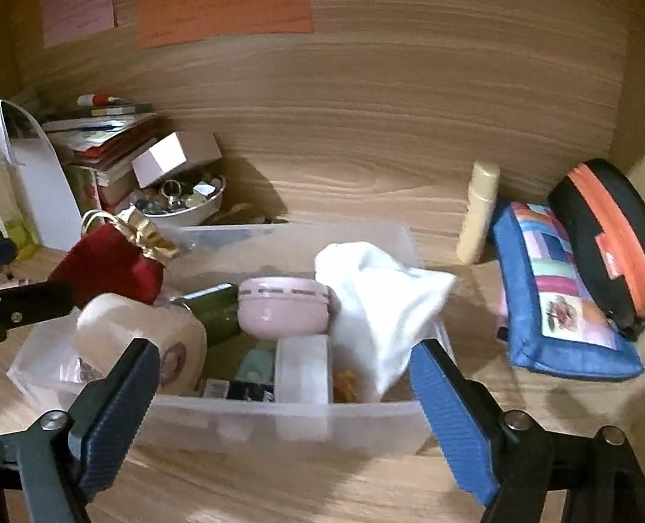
Query: Which of these is closer to the viewer: the point at (134,320) or the point at (300,417)? Reply in plain English.
Result: The point at (300,417), by the look of it.
Query: How much distance separates the camera from the point at (330,212)? Reply in plain English.
Result: That's 0.417 metres.
Query: How distant is the point at (316,425) from the point at (300,417)? Reply in plain English.
Result: It comes to 0.014 metres.
Query: Which is nearer to the camera, would you say: the point at (466,433) or the point at (419,173)? Reply in plain English.
Result: I'd say the point at (466,433).
Query: whats closer to the camera the point at (149,157) or the point at (316,425)
Reply in plain English.
Result: The point at (316,425) is in front.
Query: Judging from the image, how far is the point at (466,433) from the point at (134,320)? Reply in plain English.
Result: Close to 0.183 metres.
Query: Estimate the real-world distance between the point at (149,157) and the point at (419,173). Reply in plain English.
Result: The distance is about 0.281 metres.
